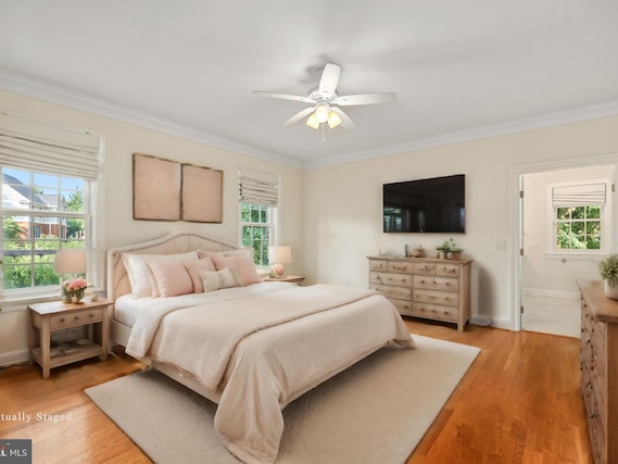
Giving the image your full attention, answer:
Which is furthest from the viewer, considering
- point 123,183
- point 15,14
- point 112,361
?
point 123,183

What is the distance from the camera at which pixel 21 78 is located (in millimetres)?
2943

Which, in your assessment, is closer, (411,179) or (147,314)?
(147,314)

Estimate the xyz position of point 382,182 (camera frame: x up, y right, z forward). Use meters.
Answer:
(0.81, 1.20, 5.32)

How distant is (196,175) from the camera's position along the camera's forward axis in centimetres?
446

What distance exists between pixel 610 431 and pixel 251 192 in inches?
183

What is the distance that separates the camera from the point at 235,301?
2.96 meters

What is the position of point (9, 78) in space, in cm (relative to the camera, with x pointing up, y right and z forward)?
(138, -270, 290)

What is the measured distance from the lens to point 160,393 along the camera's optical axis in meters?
2.47

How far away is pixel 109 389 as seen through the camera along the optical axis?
100 inches

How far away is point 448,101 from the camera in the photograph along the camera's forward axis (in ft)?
11.5

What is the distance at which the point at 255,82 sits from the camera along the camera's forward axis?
3.03m

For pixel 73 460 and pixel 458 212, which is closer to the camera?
pixel 73 460

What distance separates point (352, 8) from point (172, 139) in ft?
9.83

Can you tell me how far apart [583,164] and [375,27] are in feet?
10.2

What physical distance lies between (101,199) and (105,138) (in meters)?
0.68

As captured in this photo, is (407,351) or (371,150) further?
(371,150)

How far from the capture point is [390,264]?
4.80 meters

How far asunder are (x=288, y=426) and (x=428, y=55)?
2907 mm

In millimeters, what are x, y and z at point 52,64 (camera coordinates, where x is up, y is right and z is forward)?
(1425, -2183, 2746)

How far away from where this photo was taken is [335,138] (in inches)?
190

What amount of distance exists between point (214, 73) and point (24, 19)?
1296 millimetres

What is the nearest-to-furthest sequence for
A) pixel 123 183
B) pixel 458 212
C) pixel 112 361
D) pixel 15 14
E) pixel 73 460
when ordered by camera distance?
pixel 73 460 < pixel 15 14 < pixel 112 361 < pixel 123 183 < pixel 458 212
